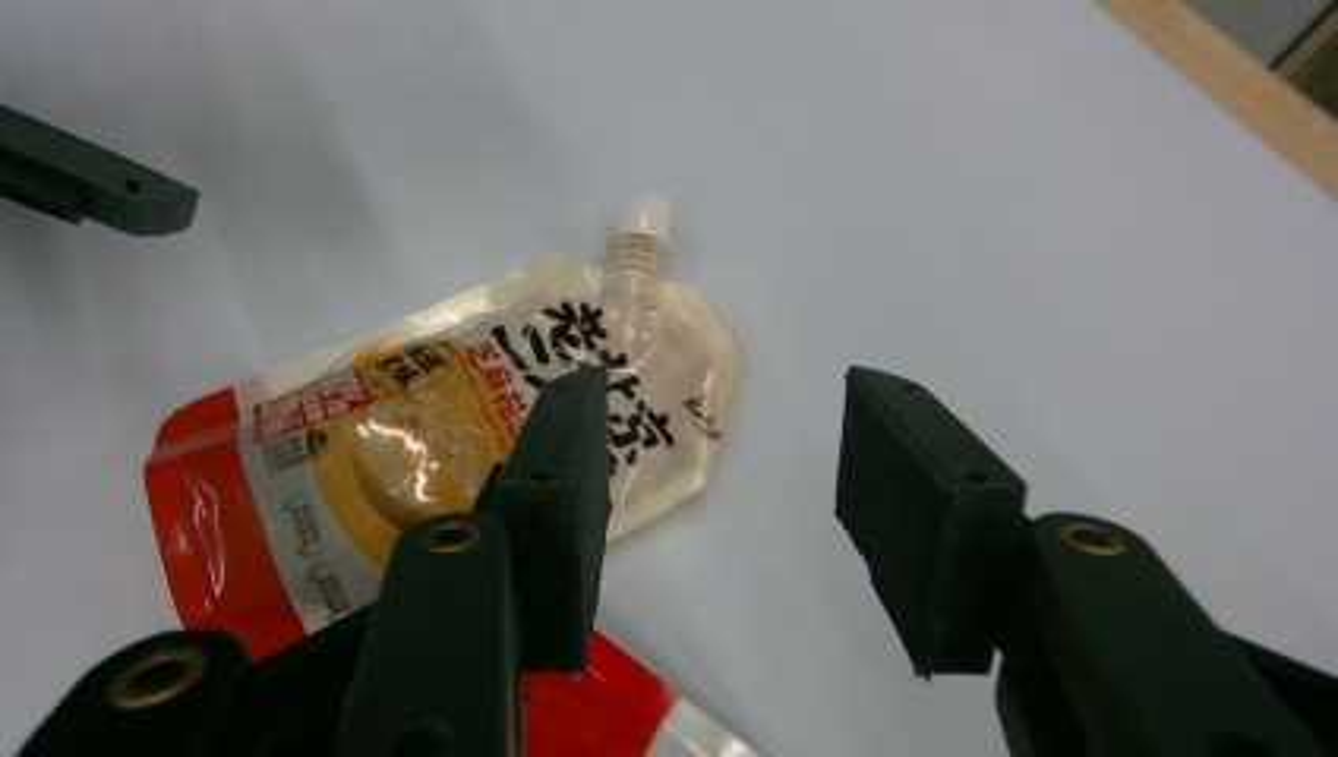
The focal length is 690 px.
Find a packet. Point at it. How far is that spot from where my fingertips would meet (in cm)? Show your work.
Where the fingertips would meet: pixel (722, 417), depth ≈ 11.2 cm
Packet: pixel (351, 446), depth ≈ 17.7 cm
Ahead = object depth − fingertip depth = 17.7 − 11.2 = 6.5 cm
Right of the fingertips ≈ -9.1 cm
Down from the fingertips ≈ 1.1 cm
Total distance = √(ahead² + right² + down²) = √(6.5² + (-9.1)² + 1.1²) = 11.2 cm
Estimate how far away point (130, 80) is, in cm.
26.0
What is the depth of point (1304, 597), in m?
0.202
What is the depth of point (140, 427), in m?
0.197
